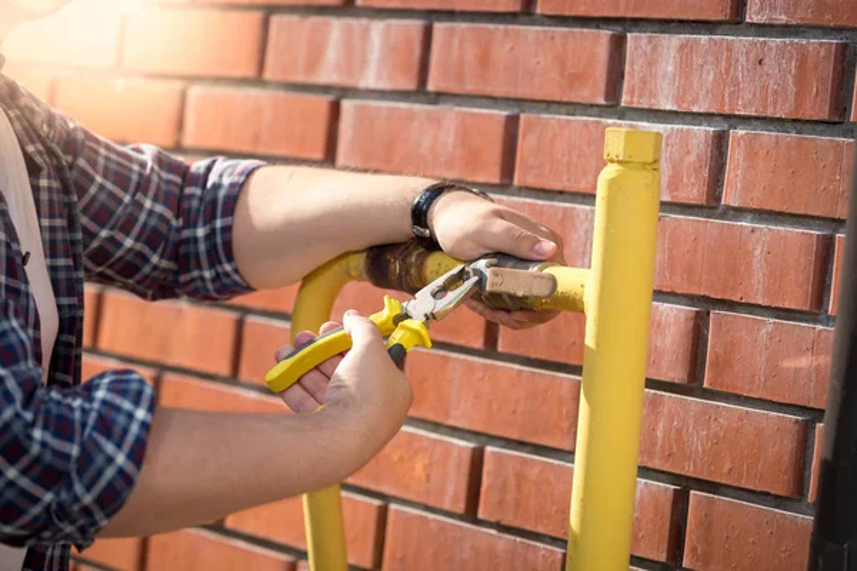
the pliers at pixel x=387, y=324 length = 0.19 metres
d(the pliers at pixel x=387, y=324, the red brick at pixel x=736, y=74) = 0.43 metres
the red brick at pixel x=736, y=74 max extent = 0.20 metres
